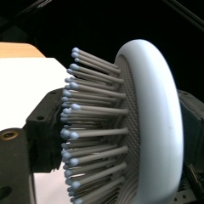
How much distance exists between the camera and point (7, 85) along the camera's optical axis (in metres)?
0.385

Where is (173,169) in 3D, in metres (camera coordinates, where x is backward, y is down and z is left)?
(-0.068, 0.025, -0.027)

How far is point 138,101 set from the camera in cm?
7.8

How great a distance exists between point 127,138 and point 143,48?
4.2 centimetres

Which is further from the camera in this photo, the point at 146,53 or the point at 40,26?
the point at 40,26

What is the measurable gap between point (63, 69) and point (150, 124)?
1.738 ft

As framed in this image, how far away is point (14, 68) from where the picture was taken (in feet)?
1.440

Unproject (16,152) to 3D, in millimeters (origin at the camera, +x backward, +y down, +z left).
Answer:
(-65, 18, 30)

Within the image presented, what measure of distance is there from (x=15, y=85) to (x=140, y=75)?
380 mm

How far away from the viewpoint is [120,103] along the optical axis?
0.295 ft

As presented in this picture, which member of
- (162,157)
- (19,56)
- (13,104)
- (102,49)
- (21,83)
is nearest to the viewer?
(162,157)

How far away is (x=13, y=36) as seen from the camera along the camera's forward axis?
90.4 centimetres

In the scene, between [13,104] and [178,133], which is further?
[13,104]

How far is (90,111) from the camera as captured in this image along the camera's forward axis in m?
0.085

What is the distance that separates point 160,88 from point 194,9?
108.2 centimetres

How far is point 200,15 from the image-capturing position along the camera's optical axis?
3.059 ft

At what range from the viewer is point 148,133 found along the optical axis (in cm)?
7.2
